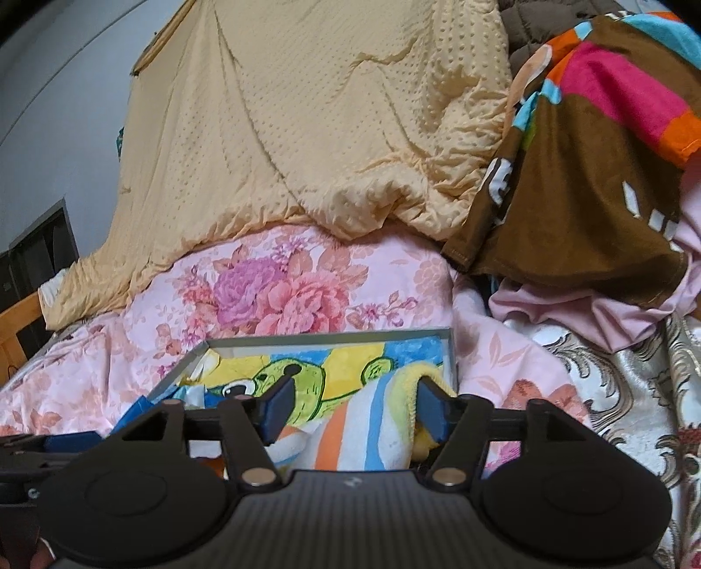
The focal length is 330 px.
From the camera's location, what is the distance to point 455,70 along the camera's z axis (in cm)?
40.9

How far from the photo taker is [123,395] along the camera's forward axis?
0.376m

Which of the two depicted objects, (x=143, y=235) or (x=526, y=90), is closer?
(x=526, y=90)

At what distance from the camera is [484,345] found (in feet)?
0.893

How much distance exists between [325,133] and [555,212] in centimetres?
56.0

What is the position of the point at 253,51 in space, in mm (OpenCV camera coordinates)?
(-288, -713, 681)

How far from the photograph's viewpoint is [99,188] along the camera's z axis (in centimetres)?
103.8

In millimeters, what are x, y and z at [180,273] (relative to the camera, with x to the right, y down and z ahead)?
(-347, -60, 581)

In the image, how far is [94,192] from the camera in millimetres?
1047

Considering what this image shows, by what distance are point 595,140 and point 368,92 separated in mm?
617

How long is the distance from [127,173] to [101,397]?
84.2 centimetres

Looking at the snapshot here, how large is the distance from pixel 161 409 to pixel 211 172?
0.734m

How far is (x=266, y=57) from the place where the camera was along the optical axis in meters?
0.681

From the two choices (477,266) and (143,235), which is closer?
(477,266)

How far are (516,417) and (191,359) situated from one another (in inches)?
17.96

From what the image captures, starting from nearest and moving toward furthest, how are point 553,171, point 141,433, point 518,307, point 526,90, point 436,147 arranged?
point 141,433, point 553,171, point 518,307, point 526,90, point 436,147

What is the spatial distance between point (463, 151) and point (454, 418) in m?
0.442

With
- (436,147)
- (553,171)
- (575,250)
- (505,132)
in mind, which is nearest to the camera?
(575,250)

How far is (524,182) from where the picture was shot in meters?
0.291

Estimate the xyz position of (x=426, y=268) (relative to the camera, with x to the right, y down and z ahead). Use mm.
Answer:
(108, -53, 482)

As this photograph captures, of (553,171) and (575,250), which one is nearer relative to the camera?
(575,250)

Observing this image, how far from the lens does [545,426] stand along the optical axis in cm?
7.2

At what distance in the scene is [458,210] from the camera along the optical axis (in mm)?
439
